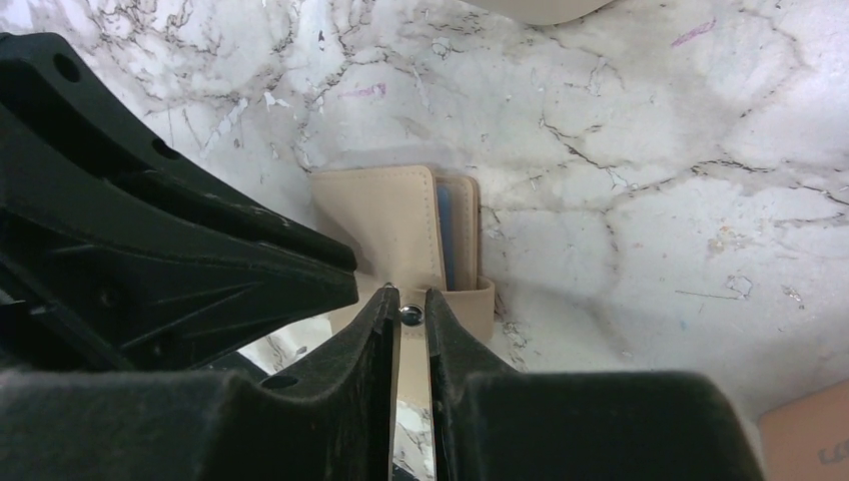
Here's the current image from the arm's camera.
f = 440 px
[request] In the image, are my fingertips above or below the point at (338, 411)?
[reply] Above
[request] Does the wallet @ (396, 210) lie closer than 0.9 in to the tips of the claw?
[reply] No
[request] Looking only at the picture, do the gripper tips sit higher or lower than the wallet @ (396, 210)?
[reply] Lower
